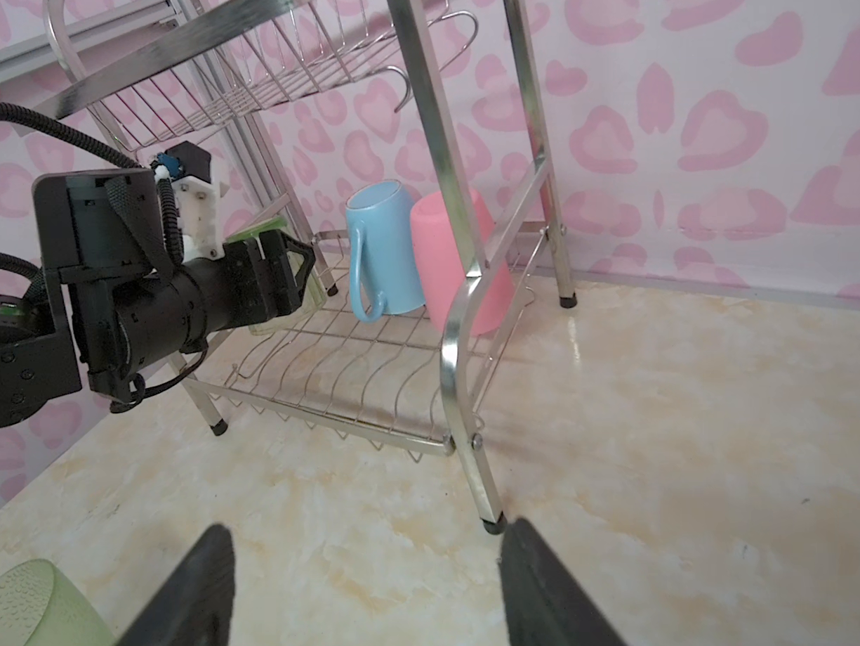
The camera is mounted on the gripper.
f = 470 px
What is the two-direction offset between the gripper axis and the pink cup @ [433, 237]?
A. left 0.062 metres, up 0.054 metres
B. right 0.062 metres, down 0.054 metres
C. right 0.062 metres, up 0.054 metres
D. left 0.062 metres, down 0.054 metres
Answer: B.
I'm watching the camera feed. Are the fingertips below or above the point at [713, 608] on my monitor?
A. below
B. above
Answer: B.
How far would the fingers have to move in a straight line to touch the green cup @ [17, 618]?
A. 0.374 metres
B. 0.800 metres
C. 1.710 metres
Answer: A.
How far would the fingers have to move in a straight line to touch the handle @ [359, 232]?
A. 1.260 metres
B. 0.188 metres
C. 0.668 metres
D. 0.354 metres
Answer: D.
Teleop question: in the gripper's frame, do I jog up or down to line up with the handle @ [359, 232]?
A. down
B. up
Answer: A.
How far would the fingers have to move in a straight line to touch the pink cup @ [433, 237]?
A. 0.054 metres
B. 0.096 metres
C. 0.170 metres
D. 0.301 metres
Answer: D.
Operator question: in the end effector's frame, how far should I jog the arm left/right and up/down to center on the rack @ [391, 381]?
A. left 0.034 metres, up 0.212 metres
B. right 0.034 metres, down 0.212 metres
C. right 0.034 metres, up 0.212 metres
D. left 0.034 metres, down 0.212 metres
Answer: B.
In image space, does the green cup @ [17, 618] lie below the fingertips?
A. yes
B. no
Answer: A.
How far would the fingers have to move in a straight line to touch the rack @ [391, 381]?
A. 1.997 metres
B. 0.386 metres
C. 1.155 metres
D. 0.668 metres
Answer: B.
